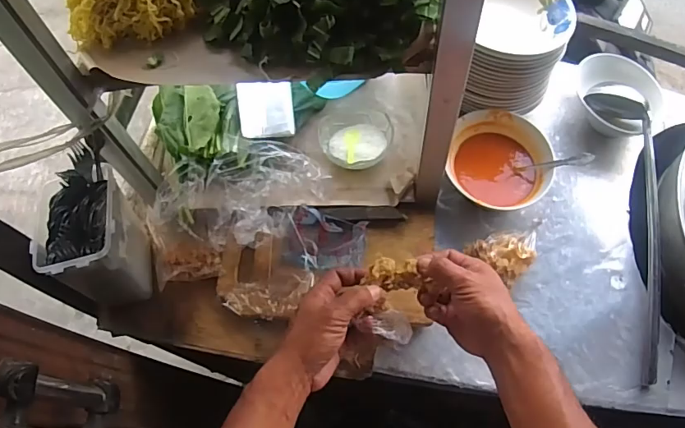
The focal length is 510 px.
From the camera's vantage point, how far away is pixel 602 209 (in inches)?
26.26

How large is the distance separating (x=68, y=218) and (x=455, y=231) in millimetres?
498

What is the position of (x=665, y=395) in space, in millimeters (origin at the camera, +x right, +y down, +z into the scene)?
(440, 231, 550)

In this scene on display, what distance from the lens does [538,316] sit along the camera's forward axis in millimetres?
613

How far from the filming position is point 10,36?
0.35 m

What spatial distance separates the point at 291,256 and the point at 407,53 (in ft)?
1.06

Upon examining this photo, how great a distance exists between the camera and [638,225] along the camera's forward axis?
2.049 feet

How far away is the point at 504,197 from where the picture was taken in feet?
2.13

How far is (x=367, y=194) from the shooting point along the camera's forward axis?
67.3 cm

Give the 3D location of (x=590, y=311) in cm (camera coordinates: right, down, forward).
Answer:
(33.0, 12.1, 60.5)

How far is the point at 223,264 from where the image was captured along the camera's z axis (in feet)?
2.16

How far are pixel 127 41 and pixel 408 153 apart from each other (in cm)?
38.8

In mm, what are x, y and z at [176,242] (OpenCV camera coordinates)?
(-231, 35, 676)

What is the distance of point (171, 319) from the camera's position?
25.17 inches

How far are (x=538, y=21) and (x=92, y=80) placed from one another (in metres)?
0.55

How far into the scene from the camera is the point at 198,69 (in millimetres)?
443
